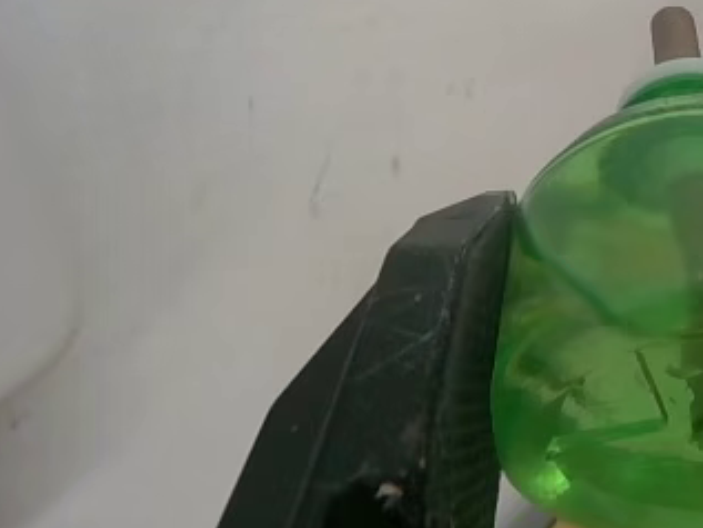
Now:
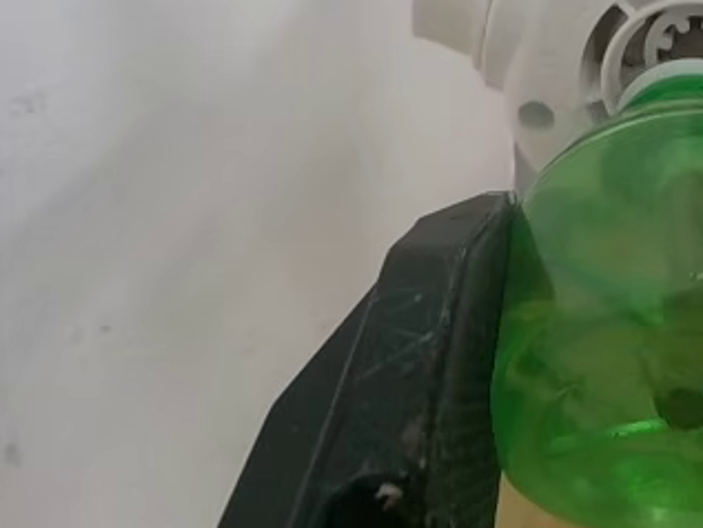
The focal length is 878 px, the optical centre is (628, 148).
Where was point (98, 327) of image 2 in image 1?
[466, 77]
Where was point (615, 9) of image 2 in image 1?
moved
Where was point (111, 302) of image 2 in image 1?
[478, 61]
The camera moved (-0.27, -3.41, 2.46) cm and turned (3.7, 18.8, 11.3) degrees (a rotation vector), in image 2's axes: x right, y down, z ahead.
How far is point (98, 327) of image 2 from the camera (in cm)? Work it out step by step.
In image 1: (466, 77)
Lens distortion: too large to triangulate
Depth ≈ 23.6 cm
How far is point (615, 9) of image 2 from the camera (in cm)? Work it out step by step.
In image 1: it moved, so can't triangulate
Depth ≈ 13.6 cm
